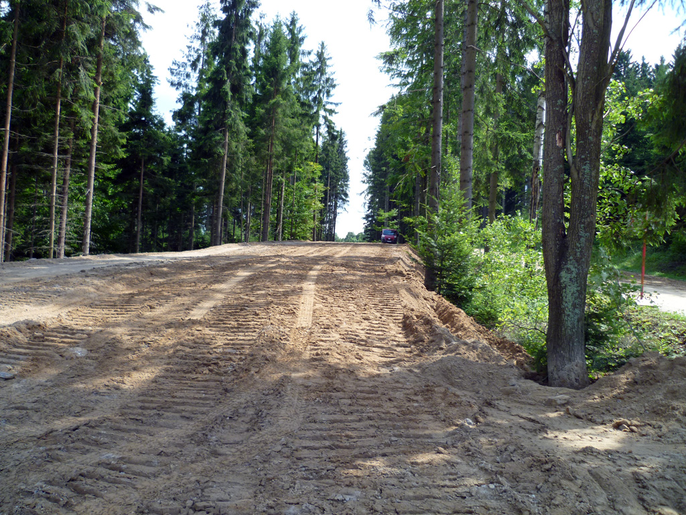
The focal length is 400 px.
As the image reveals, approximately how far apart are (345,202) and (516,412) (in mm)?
65296

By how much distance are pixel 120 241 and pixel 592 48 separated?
36.4 metres

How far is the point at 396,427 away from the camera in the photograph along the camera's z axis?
374cm

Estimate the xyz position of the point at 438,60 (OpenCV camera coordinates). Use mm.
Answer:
(3044, -6270, 12773)

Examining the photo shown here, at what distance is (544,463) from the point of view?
3115 millimetres

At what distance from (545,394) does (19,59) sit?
22.0 m

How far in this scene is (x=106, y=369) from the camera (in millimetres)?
4801

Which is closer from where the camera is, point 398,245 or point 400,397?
point 400,397

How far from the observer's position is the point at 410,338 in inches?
249

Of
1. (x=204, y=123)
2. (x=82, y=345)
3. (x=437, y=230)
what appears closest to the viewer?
(x=82, y=345)

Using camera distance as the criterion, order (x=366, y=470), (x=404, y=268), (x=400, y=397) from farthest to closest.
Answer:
(x=404, y=268) > (x=400, y=397) > (x=366, y=470)

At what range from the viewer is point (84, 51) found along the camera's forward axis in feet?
58.4

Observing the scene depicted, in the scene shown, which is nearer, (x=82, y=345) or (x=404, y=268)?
(x=82, y=345)

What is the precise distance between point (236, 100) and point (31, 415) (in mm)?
26687

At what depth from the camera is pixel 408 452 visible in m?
3.31

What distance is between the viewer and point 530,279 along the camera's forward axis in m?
10.7

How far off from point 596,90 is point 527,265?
7.13 meters

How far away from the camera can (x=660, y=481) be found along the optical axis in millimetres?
2760

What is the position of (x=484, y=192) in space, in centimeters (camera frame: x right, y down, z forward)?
(837, -382, 2367)

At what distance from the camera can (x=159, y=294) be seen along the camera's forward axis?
27.6 feet

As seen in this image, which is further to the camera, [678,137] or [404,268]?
[404,268]

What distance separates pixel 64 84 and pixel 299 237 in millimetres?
28904

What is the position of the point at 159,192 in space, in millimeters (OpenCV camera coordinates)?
(-14211, -4996, 30953)
